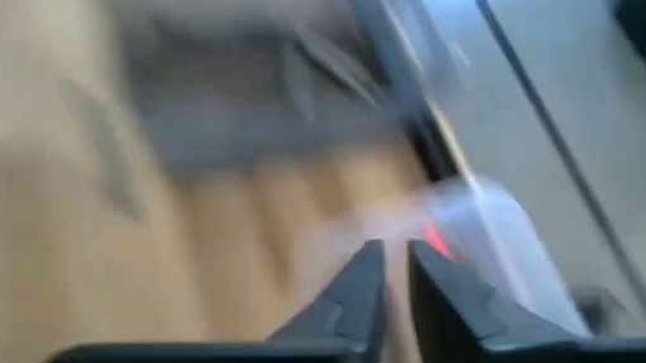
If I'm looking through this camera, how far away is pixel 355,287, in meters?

0.075 m

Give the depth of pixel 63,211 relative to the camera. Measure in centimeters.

23.7 cm

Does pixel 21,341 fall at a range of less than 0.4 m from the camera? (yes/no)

yes

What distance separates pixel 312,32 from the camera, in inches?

13.3 in

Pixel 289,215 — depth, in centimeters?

27.3 cm

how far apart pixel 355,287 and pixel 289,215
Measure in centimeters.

20.0 cm

